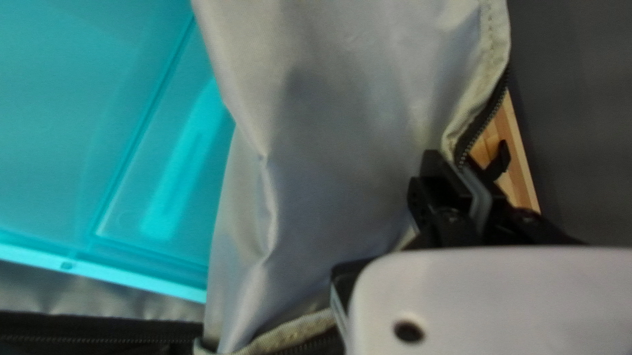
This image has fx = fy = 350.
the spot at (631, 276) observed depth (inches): 2.9
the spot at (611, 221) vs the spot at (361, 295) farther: spot at (611, 221)
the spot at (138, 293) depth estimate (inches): 7.0
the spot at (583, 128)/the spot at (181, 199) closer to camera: spot at (181, 199)
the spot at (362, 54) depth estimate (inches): 5.5
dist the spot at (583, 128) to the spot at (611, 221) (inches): 6.1
